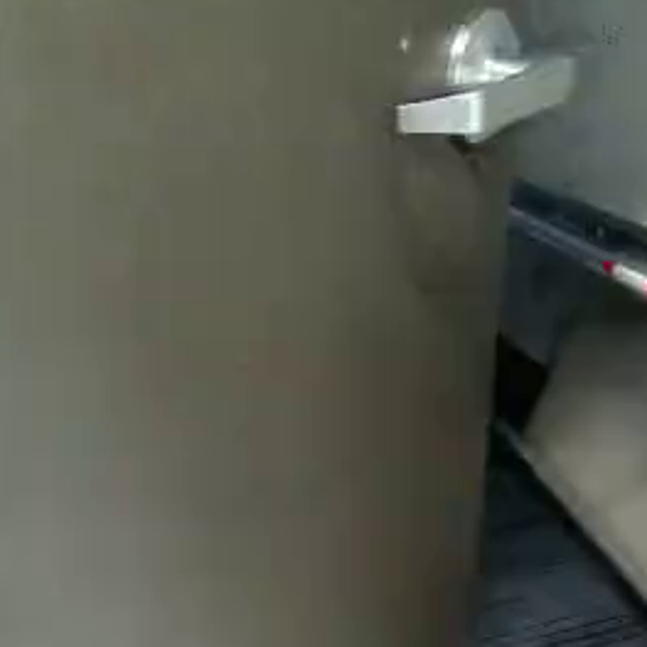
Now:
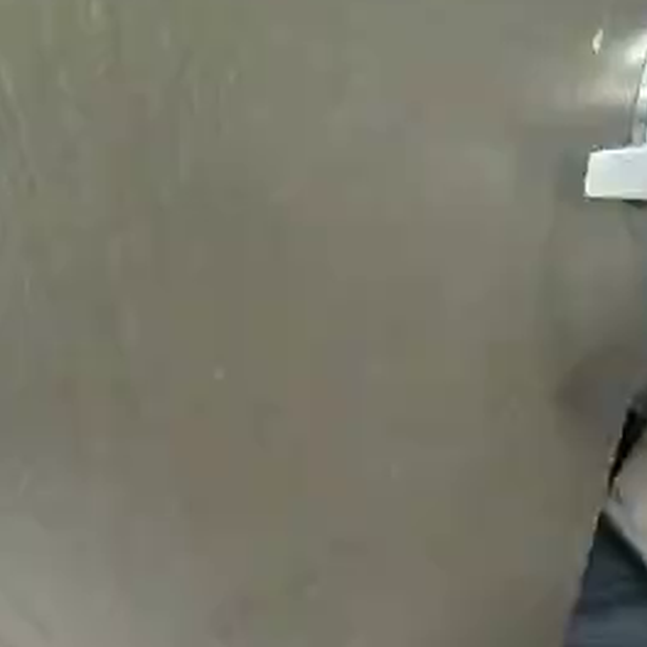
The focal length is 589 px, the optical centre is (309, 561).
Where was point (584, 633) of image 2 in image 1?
[500, 553]
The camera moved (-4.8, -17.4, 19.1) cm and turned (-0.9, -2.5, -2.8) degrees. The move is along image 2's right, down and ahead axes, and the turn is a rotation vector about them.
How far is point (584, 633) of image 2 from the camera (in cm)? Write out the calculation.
Same point in image 1: (500, 553)
Lens distortion: small
Without the rotation = (500, 553) rotated by (0.9, 2.5, 2.8) degrees = (529, 554)
Shift in y = 554 - 633 = -79 px
Pixels from centre = 554 - 561 = -7 px
Depth = (focal length * move down - pixels from centre * move ahead) / shift = (589 * (-17.4) - (-7) * 19.1) / (-79) = (-10248.6 - (-133.7)) / (-79) = -10114.9 / (-79) = 128.0 cm
